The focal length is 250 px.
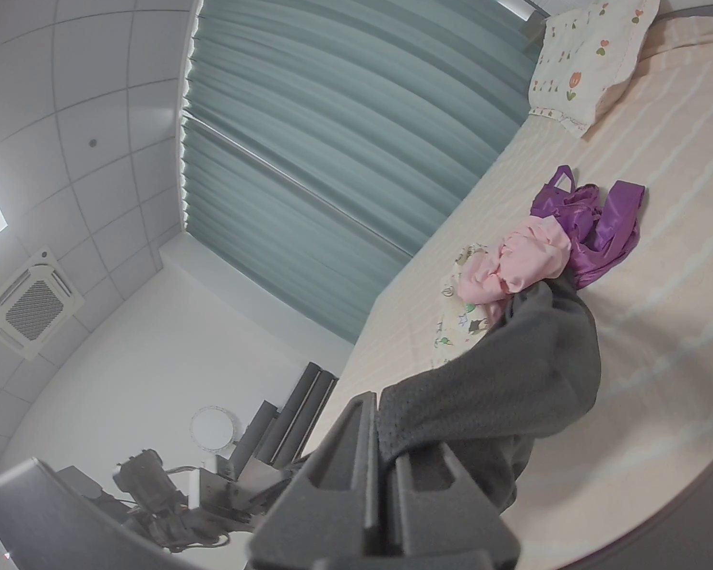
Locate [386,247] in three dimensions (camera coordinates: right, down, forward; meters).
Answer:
(0.247, -0.303, 2.012)

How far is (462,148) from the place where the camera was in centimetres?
130.2

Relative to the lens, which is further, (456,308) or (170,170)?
(170,170)

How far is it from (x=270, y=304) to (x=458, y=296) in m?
2.875

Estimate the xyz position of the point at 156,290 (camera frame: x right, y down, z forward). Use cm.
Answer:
(-261.5, 11.2, 278.1)

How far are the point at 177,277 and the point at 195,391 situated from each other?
147.6cm

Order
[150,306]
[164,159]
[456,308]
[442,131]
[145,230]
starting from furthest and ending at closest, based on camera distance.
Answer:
[150,306] > [145,230] > [164,159] > [442,131] > [456,308]

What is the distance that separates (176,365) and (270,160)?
2449mm

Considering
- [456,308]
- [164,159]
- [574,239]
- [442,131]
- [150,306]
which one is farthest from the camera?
[150,306]

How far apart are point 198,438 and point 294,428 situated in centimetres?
105.6

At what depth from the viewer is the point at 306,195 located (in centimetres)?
195.6

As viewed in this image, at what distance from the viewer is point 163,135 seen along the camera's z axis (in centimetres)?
180.5

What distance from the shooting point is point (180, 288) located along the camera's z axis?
2.920 m

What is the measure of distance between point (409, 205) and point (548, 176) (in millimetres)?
1245

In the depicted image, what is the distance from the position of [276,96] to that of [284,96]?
0.079 meters

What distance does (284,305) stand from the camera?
308.7 cm

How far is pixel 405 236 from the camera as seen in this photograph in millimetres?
1877

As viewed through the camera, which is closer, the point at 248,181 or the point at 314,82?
the point at 314,82

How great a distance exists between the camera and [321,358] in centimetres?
293.2

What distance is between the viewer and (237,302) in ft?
9.358

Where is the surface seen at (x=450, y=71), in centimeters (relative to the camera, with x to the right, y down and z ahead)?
(51.1, -118.7, 103.6)

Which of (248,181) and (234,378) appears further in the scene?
(234,378)

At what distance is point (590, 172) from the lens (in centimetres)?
33.4
